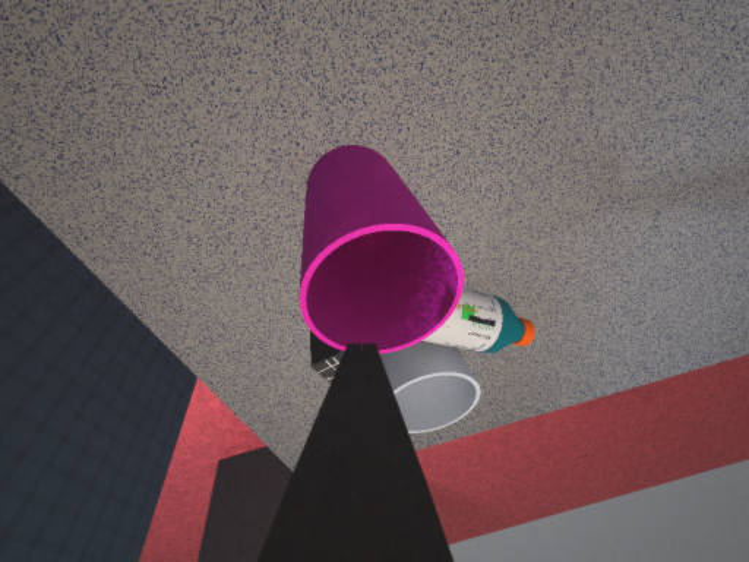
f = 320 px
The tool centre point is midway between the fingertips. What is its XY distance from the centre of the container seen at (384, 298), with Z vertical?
0.017 metres

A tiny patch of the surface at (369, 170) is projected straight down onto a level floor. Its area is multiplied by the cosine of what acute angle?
88°

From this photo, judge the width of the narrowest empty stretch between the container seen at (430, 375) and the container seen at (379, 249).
0.127 metres

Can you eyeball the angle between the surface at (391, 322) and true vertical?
1°

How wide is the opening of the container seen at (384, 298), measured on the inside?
0.073 metres

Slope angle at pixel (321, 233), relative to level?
89°

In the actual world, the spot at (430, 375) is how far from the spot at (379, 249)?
0.137 metres

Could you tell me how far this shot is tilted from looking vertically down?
38°

